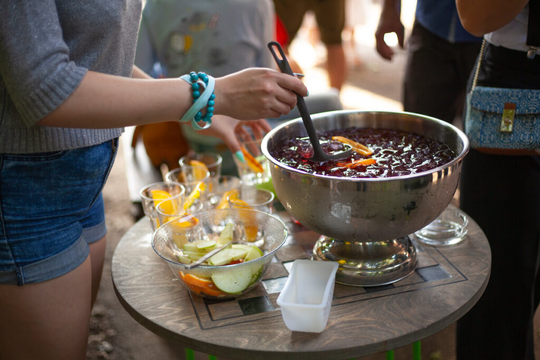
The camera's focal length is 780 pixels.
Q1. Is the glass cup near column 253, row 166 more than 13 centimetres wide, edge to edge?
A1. No

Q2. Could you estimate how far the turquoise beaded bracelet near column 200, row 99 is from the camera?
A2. Looks like 124 centimetres.

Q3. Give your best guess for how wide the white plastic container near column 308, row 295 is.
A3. It measures about 8 centimetres.

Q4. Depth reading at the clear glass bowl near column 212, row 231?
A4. 148 centimetres.

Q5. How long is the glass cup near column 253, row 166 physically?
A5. 11 centimetres.

